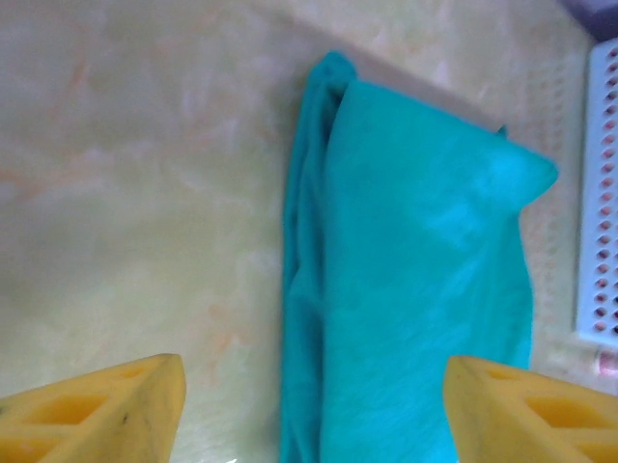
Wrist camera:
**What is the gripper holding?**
The gripper isn't holding anything.

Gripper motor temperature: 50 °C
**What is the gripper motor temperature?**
The gripper motor temperature is 50 °C.

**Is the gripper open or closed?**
The gripper is open.

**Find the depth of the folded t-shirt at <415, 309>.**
around 16.1 centimetres

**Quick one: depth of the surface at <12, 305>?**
around 10.3 centimetres

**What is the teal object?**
A piece of folded fabric

